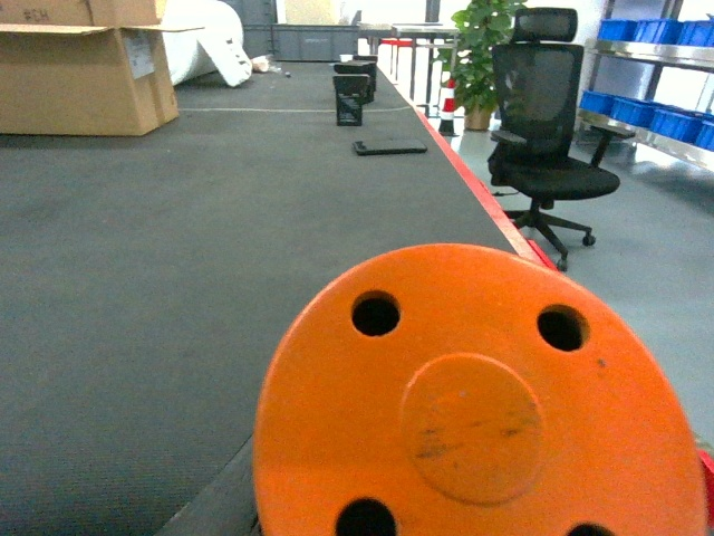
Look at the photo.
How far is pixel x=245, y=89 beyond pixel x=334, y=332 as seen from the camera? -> 1764 mm.
